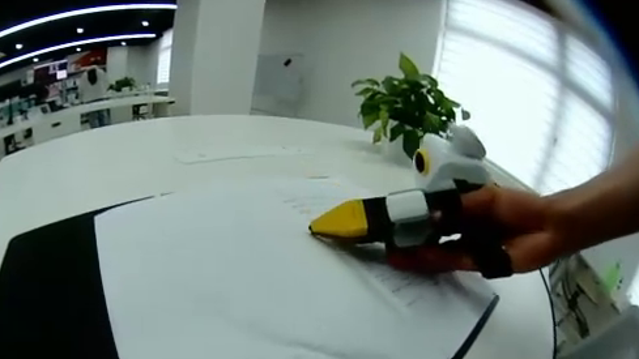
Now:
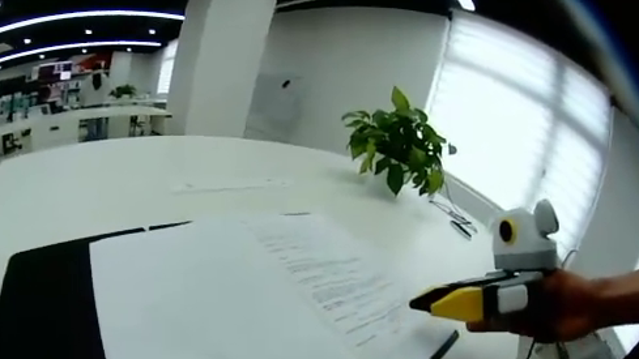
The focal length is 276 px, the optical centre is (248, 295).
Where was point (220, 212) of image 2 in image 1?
[235, 177]
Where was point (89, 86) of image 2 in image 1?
[85, 82]
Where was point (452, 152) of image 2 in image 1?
[466, 117]
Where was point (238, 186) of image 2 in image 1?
[251, 153]
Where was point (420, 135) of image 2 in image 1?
[431, 100]
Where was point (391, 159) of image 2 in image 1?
[405, 126]
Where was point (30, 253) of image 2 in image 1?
[31, 234]
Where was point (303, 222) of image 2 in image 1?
[325, 184]
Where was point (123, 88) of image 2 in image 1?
[122, 81]
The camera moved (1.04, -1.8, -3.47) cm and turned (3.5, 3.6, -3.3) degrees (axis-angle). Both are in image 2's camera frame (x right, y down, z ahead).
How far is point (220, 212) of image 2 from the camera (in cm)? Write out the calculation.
Same point in image 1: (235, 177)
Lens distortion: too large to triangulate
Depth by eye ≈ 40.8 cm
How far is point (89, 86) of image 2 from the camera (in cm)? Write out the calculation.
Same point in image 1: (85, 82)
Lens distortion: too large to triangulate
Depth by eye ≈ 268.0 cm
